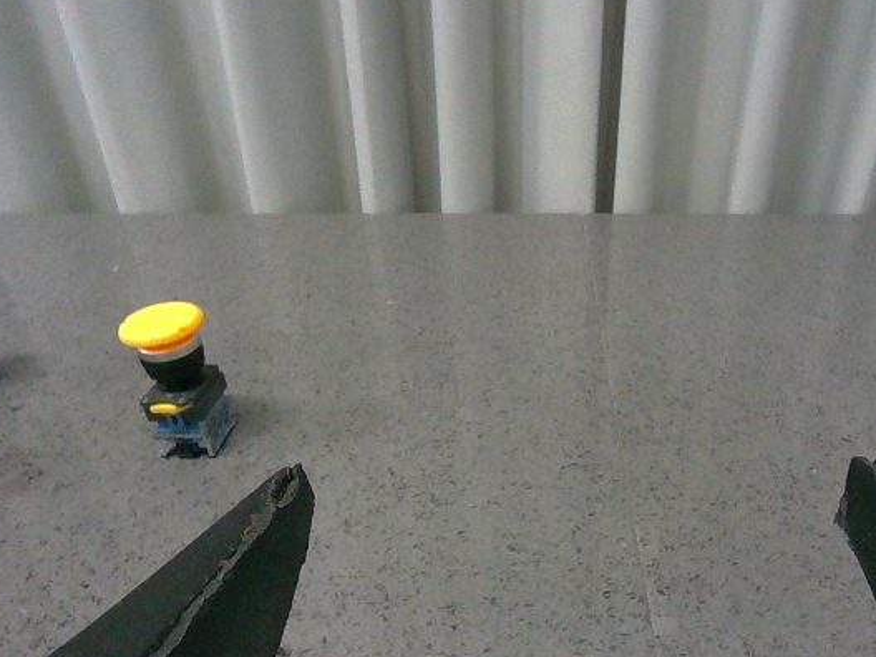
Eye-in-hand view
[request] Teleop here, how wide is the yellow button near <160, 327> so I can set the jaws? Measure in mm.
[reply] The estimated width of the yellow button near <160, 327> is 37 millimeters.
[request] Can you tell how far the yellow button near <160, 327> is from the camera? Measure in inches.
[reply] The yellow button near <160, 327> has a depth from the camera of 12.4 inches.
